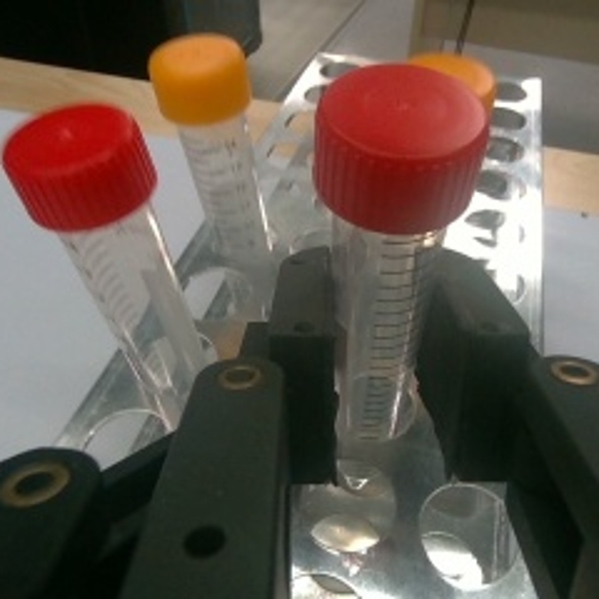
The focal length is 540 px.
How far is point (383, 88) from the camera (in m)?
0.061
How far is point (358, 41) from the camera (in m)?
2.213
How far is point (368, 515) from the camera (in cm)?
10.5
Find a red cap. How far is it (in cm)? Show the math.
Location: (400, 118)
Edge pixels: (315, 149), (482, 149)
Span in pixels = 482 - 315 = 167 px
Actual span ≈ 1.8 cm
Distance = focal length · actual span / span in pixels = 540 · 1.8 / 167 = 5.8 cm
